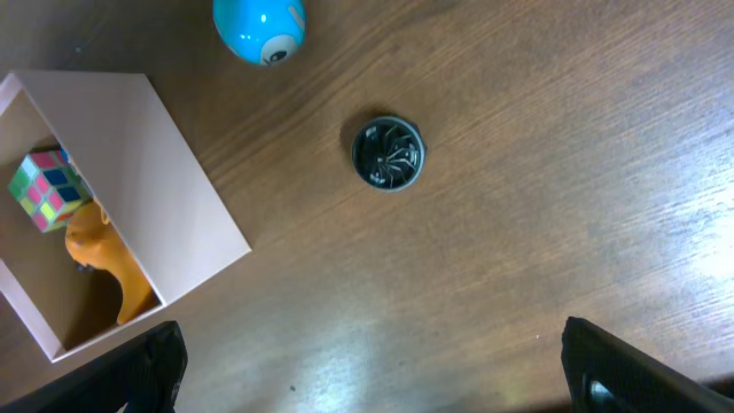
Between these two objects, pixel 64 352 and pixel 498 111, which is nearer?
pixel 498 111

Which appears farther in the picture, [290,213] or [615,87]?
[290,213]

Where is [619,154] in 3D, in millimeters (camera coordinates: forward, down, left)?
(234, -32, -162)

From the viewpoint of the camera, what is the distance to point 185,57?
0.32 meters

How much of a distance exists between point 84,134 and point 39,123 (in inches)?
3.73

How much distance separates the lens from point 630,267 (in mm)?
251

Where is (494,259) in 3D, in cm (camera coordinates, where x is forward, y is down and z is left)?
(28.1, 4.1, -9.9)

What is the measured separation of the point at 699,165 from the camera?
0.730 ft

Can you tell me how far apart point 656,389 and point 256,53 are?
25.4cm

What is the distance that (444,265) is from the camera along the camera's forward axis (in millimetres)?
295

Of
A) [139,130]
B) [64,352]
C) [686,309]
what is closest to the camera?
[686,309]

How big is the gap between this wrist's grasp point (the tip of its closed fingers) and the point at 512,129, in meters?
0.20

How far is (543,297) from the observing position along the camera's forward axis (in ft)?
0.91

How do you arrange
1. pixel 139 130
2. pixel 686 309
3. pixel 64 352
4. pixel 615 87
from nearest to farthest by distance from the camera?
1. pixel 615 87
2. pixel 686 309
3. pixel 139 130
4. pixel 64 352

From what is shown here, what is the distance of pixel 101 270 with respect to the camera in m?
0.41

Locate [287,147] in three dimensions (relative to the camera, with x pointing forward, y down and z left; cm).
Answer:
(31.0, -4.8, 6.4)

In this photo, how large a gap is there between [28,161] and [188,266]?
19.7 cm

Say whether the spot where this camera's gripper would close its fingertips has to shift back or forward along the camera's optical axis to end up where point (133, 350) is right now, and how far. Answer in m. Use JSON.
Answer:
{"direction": "back", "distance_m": 0.019}

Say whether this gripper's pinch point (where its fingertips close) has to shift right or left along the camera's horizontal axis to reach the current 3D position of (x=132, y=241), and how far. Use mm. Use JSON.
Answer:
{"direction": "left", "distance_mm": 160}

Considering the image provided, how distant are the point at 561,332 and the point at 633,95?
0.17 meters

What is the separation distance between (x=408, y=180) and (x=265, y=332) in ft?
0.76

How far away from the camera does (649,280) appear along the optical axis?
0.820 feet

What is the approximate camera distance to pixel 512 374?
0.30 m

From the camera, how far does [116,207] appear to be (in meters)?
0.26

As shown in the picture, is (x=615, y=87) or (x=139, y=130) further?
(x=139, y=130)

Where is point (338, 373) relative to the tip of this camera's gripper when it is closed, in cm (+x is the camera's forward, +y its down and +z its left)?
(27.1, 13.1, 2.4)

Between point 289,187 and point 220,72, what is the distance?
0.365ft
